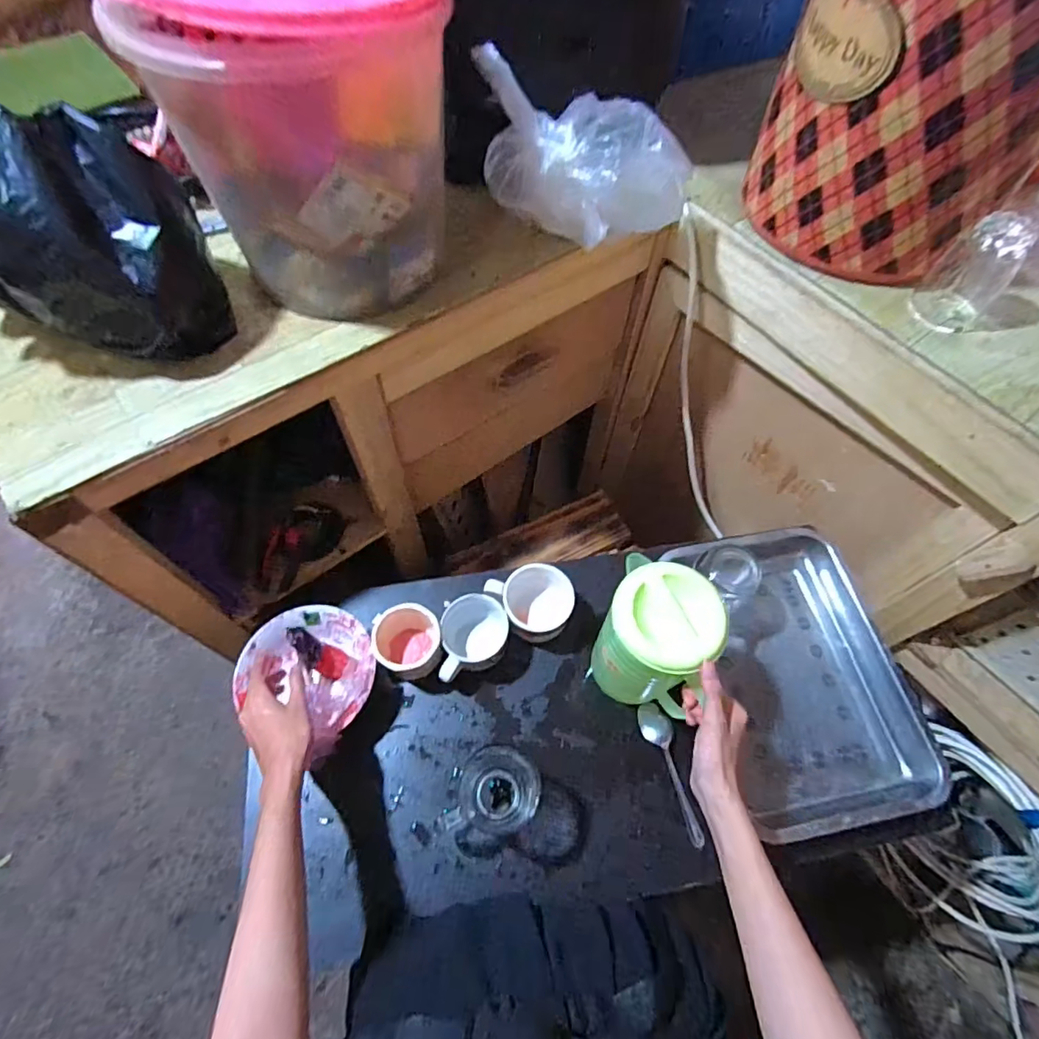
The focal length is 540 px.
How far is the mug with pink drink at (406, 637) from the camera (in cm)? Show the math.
Edge pixels: (407, 603), (407, 681)
True size across the line of sight ≈ 9.2 cm
Apparent size = 681 − 603 = 78 px
Depth = focal length × true size / apparent size = 540 × 9.2 / 78 = 63.7 cm
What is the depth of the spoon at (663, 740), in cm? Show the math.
Edge pixels: (640, 705), (705, 844)
True size across the line of sight ≈ 17.8 cm
Apparent size = √((705 − 640)² + (844 − 705)²) = 153 px
Depth = focal length × true size / apparent size = 540 × 17.8 / 153 = 62.8 cm
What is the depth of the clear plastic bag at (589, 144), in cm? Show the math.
Edge pixels: (482, 78), (689, 160)
True size across the line of sight ≈ 23.1 cm
Apparent size = √((689 − 482)² + (160 − 78)²) = 223 px
Depth = focal length × true size / apparent size = 540 × 23.1 / 223 = 55.9 cm
